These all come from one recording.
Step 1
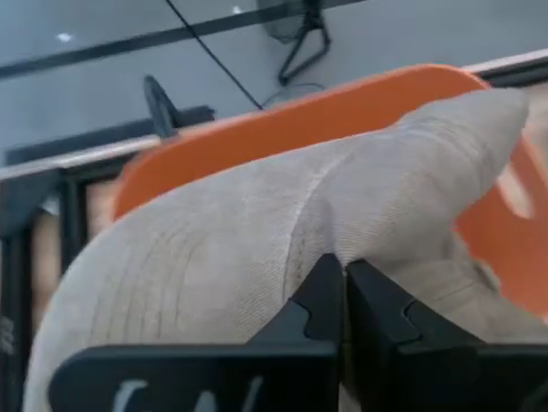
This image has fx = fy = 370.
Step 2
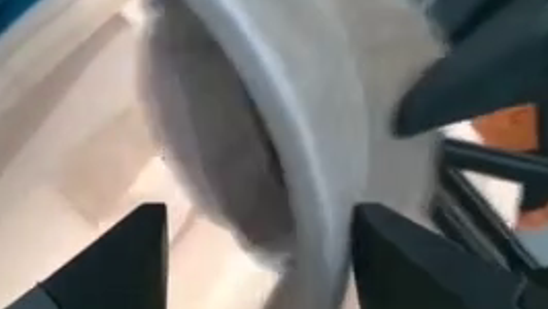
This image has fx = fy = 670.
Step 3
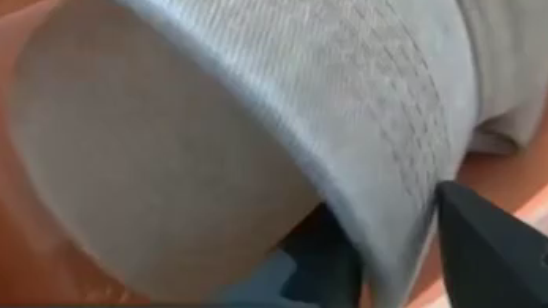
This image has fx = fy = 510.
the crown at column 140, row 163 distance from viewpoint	13.4cm
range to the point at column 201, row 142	13.1cm
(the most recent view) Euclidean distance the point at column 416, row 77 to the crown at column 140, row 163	7.4cm
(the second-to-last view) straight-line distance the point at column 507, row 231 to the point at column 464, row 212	7.1cm
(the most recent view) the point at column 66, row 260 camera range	20.5cm
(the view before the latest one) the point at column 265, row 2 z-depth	10.9cm
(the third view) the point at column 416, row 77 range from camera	9.3cm
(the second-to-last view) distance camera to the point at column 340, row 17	14.2cm
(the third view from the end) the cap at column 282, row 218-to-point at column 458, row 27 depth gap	126.0cm
